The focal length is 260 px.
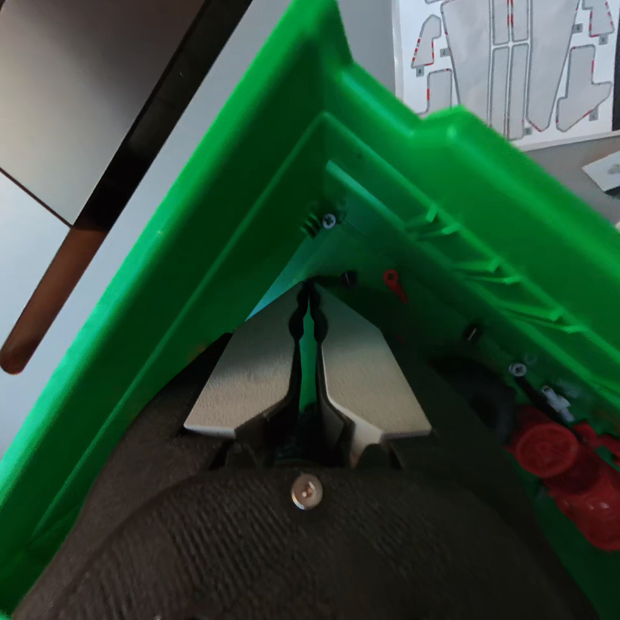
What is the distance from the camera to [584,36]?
124 millimetres

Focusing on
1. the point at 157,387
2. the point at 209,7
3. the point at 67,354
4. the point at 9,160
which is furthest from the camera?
the point at 9,160

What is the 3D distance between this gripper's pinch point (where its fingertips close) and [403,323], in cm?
6.0

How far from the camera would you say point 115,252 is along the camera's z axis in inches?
6.43

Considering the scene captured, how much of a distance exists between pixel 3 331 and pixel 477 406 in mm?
306

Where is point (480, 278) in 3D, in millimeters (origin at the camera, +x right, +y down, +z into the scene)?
(58, -11, 88)

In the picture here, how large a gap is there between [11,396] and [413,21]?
1.128ft

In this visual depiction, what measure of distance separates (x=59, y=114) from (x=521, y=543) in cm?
26.1

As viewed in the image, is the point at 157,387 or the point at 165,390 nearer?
the point at 165,390

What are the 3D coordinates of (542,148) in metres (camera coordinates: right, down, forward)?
(0.120, -0.083, 0.134)

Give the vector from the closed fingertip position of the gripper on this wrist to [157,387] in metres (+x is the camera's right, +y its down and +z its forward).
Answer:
(-0.064, 0.048, -0.043)

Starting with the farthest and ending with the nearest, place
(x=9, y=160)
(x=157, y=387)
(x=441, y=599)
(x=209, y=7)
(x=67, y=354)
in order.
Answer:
(x=9, y=160) > (x=209, y=7) > (x=157, y=387) > (x=67, y=354) > (x=441, y=599)

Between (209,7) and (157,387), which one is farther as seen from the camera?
(209,7)

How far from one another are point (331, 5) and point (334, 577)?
9.5cm

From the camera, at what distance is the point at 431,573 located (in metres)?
0.040

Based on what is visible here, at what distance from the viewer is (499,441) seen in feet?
0.436

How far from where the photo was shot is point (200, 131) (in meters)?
0.146

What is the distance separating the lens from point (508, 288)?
3.24 inches

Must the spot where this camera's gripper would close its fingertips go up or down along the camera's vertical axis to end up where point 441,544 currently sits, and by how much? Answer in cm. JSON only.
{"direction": "down", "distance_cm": 5.4}

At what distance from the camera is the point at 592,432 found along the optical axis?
0.149 meters

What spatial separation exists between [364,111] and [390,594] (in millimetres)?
89

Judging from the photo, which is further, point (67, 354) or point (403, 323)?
point (403, 323)

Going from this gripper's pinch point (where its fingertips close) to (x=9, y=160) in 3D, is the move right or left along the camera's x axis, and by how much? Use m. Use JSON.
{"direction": "left", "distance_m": 0.183}

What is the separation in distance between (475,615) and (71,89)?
0.845 feet

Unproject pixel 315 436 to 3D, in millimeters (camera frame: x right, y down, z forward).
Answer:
(3, 77, 159)

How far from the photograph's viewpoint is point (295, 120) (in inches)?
2.46

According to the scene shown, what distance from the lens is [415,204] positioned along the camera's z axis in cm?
7.6
